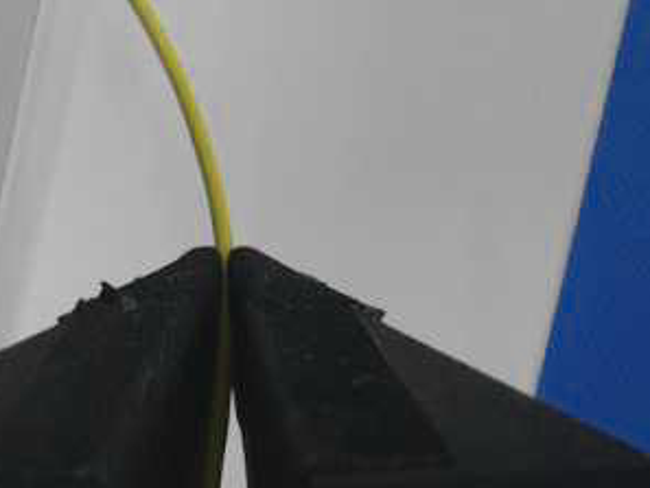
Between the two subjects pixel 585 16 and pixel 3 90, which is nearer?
pixel 3 90

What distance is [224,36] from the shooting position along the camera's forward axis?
8.46 inches

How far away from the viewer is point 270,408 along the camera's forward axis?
11.2 cm

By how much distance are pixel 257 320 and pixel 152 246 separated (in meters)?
0.091

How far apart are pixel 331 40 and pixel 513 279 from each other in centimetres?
4.9

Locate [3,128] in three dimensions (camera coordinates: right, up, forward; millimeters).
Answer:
(-44, 16, 187)

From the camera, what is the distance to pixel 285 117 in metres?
0.219

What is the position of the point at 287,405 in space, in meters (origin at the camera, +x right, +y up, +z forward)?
(-0.003, -0.012, 0.107)

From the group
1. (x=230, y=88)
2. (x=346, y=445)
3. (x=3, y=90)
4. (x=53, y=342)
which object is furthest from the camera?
(x=230, y=88)

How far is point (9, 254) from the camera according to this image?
0.206 meters

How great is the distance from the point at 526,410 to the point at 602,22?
0.132m

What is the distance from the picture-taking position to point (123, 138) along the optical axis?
215mm

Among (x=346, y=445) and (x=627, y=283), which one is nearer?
(x=346, y=445)

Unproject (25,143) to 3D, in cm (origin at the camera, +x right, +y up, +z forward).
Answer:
(-4.3, 1.5, 19.9)

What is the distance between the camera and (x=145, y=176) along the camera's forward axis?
217 millimetres

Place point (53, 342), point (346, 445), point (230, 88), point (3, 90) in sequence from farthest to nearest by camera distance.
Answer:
point (230, 88)
point (3, 90)
point (53, 342)
point (346, 445)

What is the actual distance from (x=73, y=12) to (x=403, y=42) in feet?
0.170

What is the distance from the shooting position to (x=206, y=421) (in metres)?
0.149

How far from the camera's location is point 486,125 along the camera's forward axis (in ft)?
0.737

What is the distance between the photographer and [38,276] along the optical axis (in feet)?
0.709

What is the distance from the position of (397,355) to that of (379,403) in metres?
0.014

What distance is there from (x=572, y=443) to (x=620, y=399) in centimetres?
14.5

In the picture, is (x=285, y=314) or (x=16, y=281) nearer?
(x=285, y=314)
